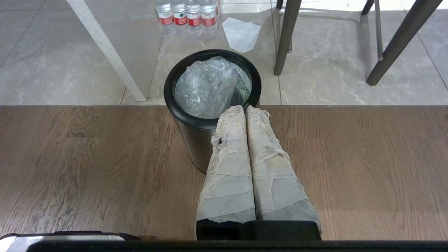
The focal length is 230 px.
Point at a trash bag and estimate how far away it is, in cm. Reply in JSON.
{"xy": [214, 86], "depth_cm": 48.7}
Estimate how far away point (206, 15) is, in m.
0.950
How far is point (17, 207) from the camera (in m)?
0.716
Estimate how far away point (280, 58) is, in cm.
82.2
